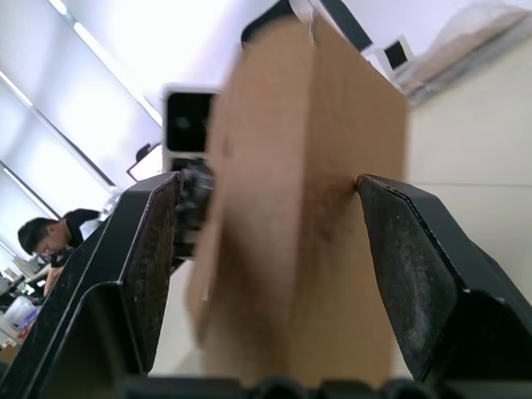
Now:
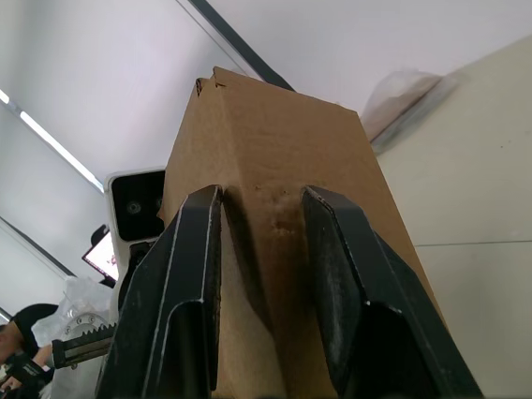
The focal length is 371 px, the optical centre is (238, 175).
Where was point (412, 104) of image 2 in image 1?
[488, 41]
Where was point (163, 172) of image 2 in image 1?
moved
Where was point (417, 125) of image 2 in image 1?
[488, 66]
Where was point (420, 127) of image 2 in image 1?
[491, 68]
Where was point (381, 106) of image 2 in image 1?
[451, 42]
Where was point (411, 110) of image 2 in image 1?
[485, 49]
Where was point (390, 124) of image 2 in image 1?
[457, 61]
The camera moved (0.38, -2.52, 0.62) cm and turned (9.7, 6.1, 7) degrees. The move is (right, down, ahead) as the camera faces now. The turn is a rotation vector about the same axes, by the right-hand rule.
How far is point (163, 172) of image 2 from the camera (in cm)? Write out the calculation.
Match in image 1: it moved, so can't triangulate
Depth by eye ≈ 22.4 cm
